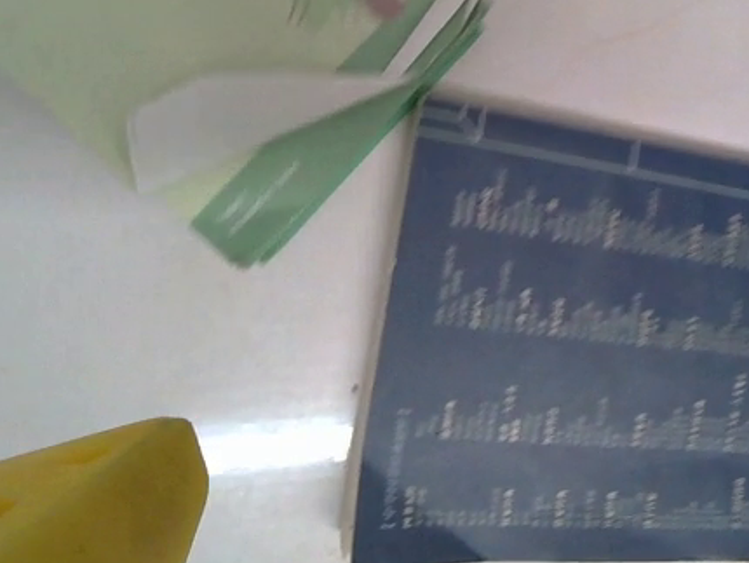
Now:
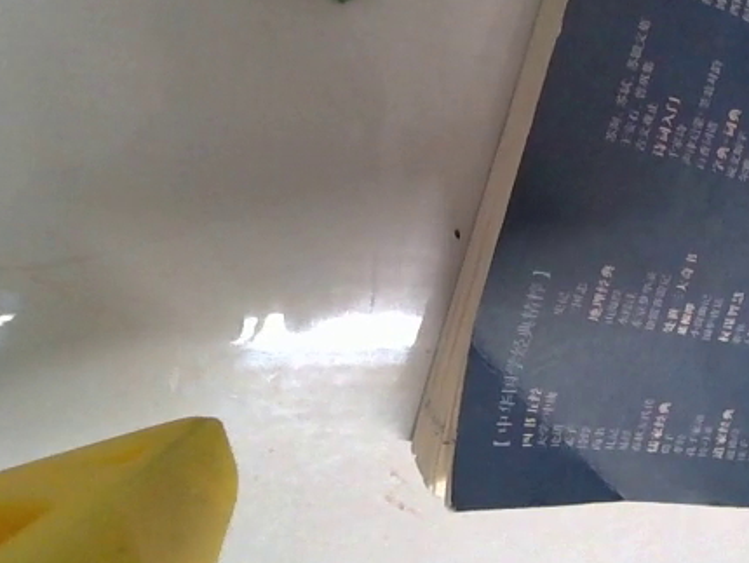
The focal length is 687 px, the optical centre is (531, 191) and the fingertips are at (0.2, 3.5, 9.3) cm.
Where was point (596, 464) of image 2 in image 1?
[463, 536]
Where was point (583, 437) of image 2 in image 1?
[449, 518]
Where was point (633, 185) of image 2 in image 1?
[460, 349]
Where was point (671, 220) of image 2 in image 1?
[492, 367]
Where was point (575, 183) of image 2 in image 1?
[419, 353]
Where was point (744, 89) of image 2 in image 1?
[531, 276]
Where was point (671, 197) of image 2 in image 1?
[489, 353]
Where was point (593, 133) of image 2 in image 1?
[425, 321]
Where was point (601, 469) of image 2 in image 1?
[467, 539]
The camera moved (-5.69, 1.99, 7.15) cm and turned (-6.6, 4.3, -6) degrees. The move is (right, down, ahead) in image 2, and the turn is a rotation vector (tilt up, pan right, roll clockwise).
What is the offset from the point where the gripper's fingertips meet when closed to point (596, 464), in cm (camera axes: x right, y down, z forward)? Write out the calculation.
Same point in image 1: (463, 536)
Lens distortion: small
With the camera's turn undone = (463, 536) rotated by (6.6, -4.3, 6) degrees = (385, 434)
Disparity in x = 385 - 596 = -211 px
Pixels from centre = 385 - 531 = -146 px
Depth = (focal length * move right - pixels from centre * move ahead) / disparity = (687 * (-5.69) - (-146) * 7.15) / (-211) = (-3909.03 - (-1043.9)) / (-211) = -2865.13 / (-211) = 13.6 cm
Right of the camera = (x - centre x) * depth / focal length = (596 - 531) * 13.6 / 687 = 1.3 cm
Down from the camera = (y - centre y) * depth / focal length = (464 - 191) * 13.6 / 687 = 5.4 cm
Offset = (right, down, depth) - fingertips = (1.3, 5.4, 13.6) - (0.2, 3.5, 9.3) = (1.1, 1.9, 4.3) cm
Between the fingers? no
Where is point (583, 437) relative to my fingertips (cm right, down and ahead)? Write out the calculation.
Same point in image 1: (449, 518)
Lens distortion: small
With the camera's turn undone = (449, 518) rotated by (6.6, -4.3, 6) degrees = (372, 417)
Disparity in x = 372 - 583 = -211 px
Pixels from centre = 372 - 531 = -159 px
Depth = (focal length * move right - pixels from centre * move ahead) / disparity = (687 * (-5.69) - (-159) * 7.15) / (-211) = (-3909.03 - (-1136.85)) / (-211) = -2772.18 / (-211) = 13.1 cm
Right of the camera = (x - centre x) * depth / focal length = (583 - 531) * 13.1 / 687 = 1.0 cm
Down from the camera = (y - centre y) * depth / focal length = (437 - 191) * 13.1 / 687 = 4.7 cm
Offset = (right, down, depth) - fingertips = (1.0, 4.7, 13.1) - (0.2, 3.5, 9.3) = (0.8, 1.2, 3.8) cm
Between the fingers? no
